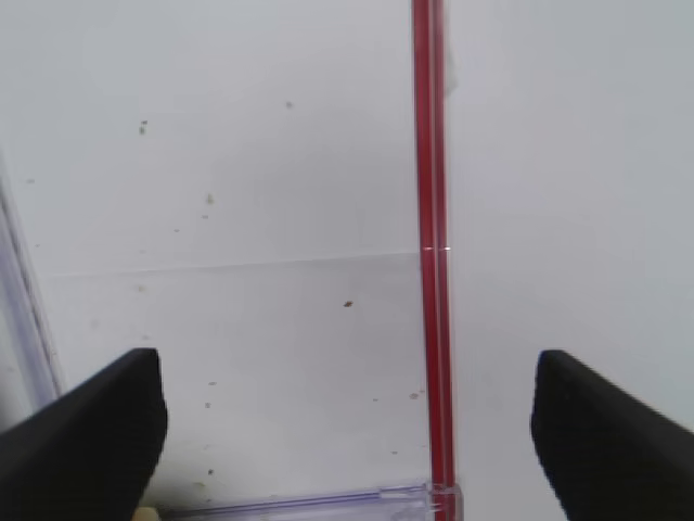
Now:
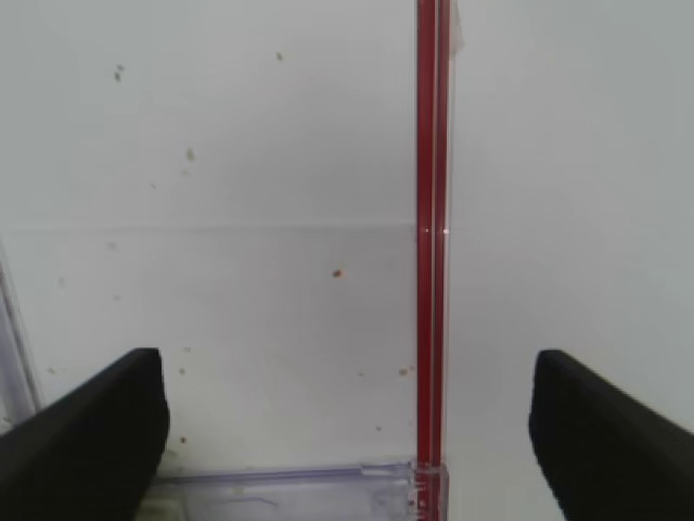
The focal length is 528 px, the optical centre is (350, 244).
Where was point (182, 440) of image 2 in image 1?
[209, 472]
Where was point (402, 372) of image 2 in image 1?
[413, 396]
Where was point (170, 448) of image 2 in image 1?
[198, 478]
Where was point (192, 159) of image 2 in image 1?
[211, 203]
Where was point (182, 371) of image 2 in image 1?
[207, 405]
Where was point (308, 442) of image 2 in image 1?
[327, 468]
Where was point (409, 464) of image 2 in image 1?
[424, 485]
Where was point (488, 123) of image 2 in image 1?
[480, 158]
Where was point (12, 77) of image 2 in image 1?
[46, 139]
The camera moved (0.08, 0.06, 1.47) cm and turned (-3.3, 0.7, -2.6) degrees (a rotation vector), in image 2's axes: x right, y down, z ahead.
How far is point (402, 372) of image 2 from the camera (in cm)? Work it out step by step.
Match in image 1: (413, 396)
Lens distortion: small
Corrected for the turn = (413, 396) rotated by (3.3, -0.7, 2.6) degrees = (399, 366)
Shift in y = 366 - 372 = -6 px, too small to triangulate
Depth ~ 21.7 cm
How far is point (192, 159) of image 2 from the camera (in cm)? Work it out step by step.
Match in image 1: (211, 203)
Lens distortion: small
Corrected for the turn = (211, 203) rotated by (3.3, -0.7, 2.6) degrees = (206, 166)
Shift in x = 206 - 192 = 14 px
Pixels from centre = 206 - 350 = -144 px
Depth = (focal length * move right - pixels from centre * move ahead) / shift = (528 * 0.08 - (-144) * 1.47) / 14 = (42.24 - (-211.68)) / 14 = 253.92 / 14 = 18.1 cm
